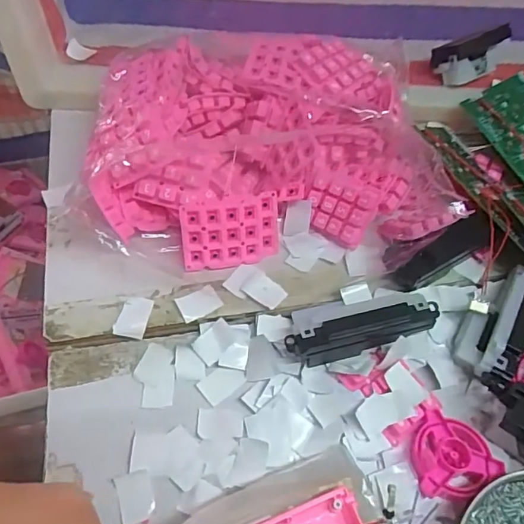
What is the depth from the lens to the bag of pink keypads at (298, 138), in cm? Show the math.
Opposite edges: (89, 194), (435, 151)
True size across the line of sight: about 28.2 cm
Apparent size = sqrt((435 - 89)^2 + (194 - 151)^2) = 349 px
Focal length: about 480 px
Distance = focal length * true size / apparent size = 480 * 28.2 / 349 = 38.8 cm
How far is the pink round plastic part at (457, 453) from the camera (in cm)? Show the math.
Opposite edges: (411, 463), (503, 463)
True size across the line of sight: about 5.9 cm
Apparent size = 503 - 411 = 92 px
Distance = focal length * true size / apparent size = 480 * 5.9 / 92 = 30.8 cm
